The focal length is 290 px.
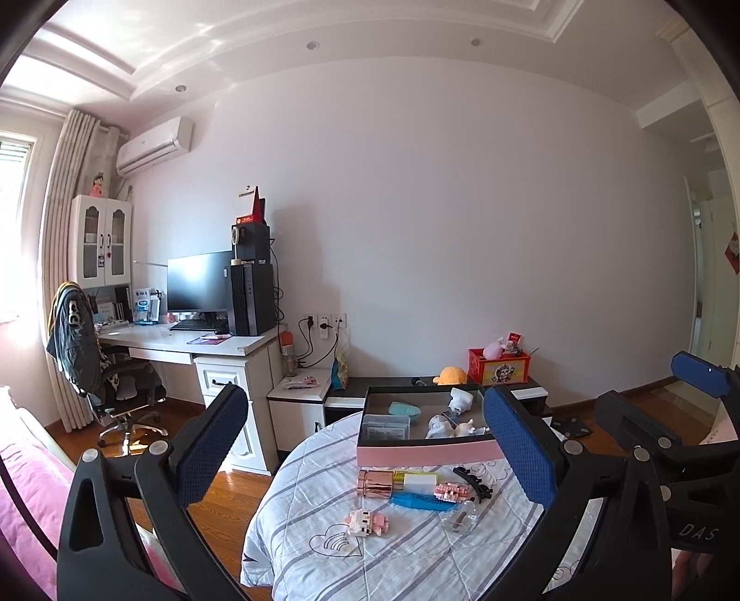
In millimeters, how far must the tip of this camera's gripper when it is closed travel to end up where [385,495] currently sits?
333

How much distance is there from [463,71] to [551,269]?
1.50m

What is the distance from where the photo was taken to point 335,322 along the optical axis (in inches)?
64.98

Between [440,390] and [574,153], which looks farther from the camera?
[574,153]

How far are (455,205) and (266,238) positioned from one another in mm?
1097

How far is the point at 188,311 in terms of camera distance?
5.105ft

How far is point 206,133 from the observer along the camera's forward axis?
1610mm

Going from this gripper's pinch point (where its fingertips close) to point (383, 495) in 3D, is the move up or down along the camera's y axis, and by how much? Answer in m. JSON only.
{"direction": "down", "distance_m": 0.248}

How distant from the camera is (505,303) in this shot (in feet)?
5.12

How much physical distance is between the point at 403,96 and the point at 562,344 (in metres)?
1.93

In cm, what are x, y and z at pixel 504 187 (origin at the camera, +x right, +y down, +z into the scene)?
(86.8, -71.4, 149.4)

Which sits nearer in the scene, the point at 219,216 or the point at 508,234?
the point at 508,234

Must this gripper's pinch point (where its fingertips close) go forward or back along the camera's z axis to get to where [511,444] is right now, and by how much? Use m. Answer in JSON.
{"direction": "back", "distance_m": 0.051}

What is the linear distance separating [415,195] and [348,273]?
60.2cm

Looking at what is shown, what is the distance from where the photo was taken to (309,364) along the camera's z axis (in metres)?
1.67

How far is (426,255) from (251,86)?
1801 millimetres

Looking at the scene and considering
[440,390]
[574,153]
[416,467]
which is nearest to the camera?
[416,467]

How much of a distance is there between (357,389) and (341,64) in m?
2.16

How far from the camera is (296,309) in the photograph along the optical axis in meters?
1.66

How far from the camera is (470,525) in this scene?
0.28 metres

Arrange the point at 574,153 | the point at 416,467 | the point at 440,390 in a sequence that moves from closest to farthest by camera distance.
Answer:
1. the point at 416,467
2. the point at 440,390
3. the point at 574,153

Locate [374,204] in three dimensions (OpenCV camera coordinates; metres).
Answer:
(0.068, -0.576, 1.573)

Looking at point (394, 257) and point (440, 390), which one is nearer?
point (440, 390)

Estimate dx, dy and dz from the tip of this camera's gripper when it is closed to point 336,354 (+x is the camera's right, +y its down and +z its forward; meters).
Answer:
(-0.141, 0.232, 1.366)

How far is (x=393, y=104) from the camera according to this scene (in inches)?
58.86

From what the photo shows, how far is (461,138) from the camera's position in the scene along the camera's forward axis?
1.49 m

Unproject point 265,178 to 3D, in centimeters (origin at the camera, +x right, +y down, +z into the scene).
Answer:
(-62.1, -79.6, 161.0)
